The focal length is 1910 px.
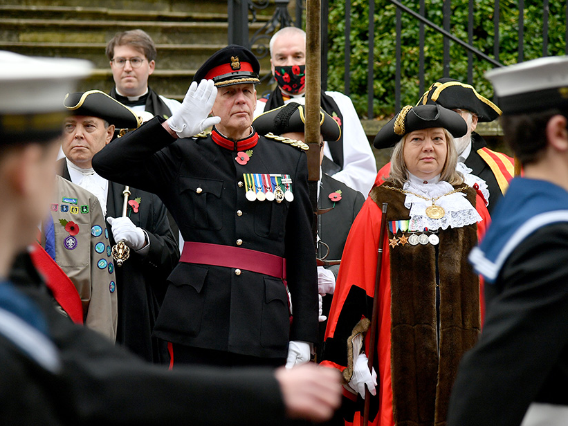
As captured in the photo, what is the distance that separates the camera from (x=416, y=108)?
33.2 feet

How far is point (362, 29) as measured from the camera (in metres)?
17.6

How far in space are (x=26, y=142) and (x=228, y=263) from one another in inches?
237

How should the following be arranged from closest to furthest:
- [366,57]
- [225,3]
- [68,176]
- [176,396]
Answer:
[176,396] < [68,176] < [366,57] < [225,3]

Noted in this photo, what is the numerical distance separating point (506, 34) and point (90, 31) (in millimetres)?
4791

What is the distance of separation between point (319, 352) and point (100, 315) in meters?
1.25

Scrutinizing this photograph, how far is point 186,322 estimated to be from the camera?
29.8 feet

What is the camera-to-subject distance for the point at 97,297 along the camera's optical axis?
9778 millimetres

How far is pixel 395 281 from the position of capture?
960cm

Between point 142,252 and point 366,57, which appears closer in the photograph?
point 142,252

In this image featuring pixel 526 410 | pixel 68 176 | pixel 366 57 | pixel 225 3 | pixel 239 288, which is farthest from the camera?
pixel 225 3

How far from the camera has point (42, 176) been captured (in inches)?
129

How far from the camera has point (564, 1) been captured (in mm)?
18699

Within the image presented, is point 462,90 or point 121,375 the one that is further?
point 462,90

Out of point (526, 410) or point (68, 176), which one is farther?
point (68, 176)

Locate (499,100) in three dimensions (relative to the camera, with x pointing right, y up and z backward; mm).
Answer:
(641, 335, -5686)

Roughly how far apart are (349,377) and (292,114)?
2527 mm

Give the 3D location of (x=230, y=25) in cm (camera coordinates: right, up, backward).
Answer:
(-48, 169, -1727)

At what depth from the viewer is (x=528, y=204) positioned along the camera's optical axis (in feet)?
17.2

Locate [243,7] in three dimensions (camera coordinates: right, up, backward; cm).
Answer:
(-35, 181, -1685)

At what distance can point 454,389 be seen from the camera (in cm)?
533

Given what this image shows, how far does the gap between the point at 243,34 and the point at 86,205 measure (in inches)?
278

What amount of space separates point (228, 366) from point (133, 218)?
192cm
